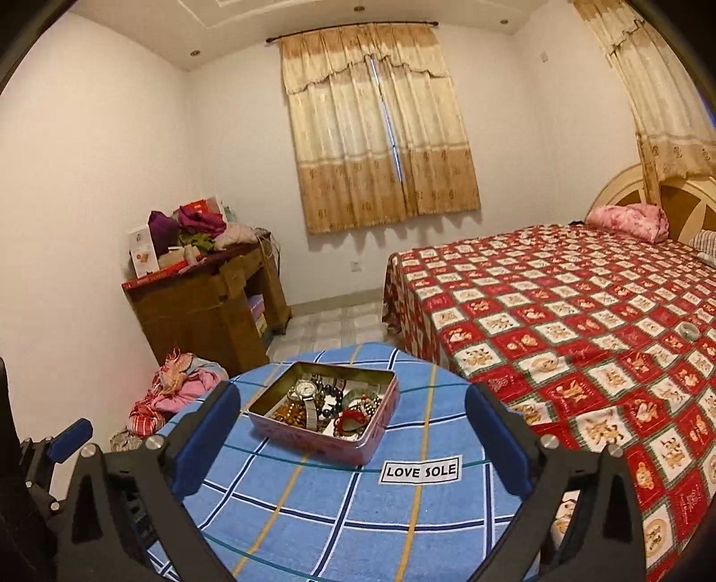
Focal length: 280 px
the point at x=468, y=179 or the jewelry tin at x=313, y=437 nearer camera	The jewelry tin at x=313, y=437.
distance from camera to the point at x=470, y=130	1889mm.
the point at x=220, y=495 camera distance	275mm.
shallower of the point at x=172, y=291 and the point at x=254, y=497	The point at x=254, y=497.
